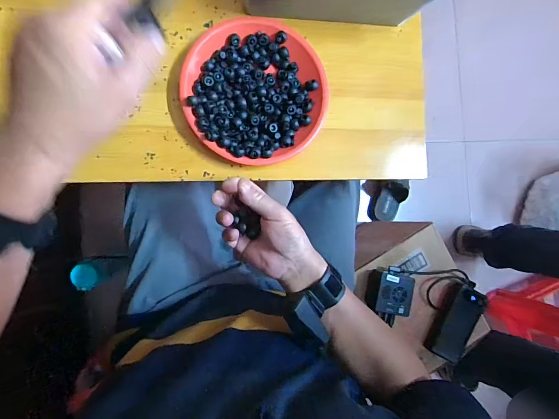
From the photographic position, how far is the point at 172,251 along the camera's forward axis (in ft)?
1.590

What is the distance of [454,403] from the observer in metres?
0.926

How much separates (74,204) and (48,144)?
29.18 inches

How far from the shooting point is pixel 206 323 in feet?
1.298

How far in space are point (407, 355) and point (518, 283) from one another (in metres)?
0.794

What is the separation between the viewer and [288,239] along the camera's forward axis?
14.52 inches

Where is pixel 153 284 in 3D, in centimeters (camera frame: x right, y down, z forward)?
(-19.2, 11.4, 48.1)

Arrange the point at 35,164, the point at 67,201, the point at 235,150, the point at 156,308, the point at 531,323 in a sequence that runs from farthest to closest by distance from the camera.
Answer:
the point at 531,323
the point at 67,201
the point at 156,308
the point at 235,150
the point at 35,164

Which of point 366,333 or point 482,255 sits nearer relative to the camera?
point 366,333

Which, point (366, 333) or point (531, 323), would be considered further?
point (531, 323)

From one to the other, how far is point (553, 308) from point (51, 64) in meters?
1.213

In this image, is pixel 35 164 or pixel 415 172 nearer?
pixel 35 164

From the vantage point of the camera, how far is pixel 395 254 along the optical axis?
0.678 metres

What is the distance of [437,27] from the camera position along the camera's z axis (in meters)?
1.021

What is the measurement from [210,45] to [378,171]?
0.304m

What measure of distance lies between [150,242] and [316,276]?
0.261 metres

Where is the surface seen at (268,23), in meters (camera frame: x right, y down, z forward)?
(-0.015, -0.251, 0.436)

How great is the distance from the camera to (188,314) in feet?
1.466

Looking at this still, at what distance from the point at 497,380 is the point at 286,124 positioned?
0.899m

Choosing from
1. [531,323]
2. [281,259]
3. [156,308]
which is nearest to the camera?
[281,259]

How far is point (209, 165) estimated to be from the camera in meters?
0.445

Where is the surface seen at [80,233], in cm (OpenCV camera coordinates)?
(-53.8, 6.6, 85.4)

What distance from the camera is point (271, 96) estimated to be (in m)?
0.441
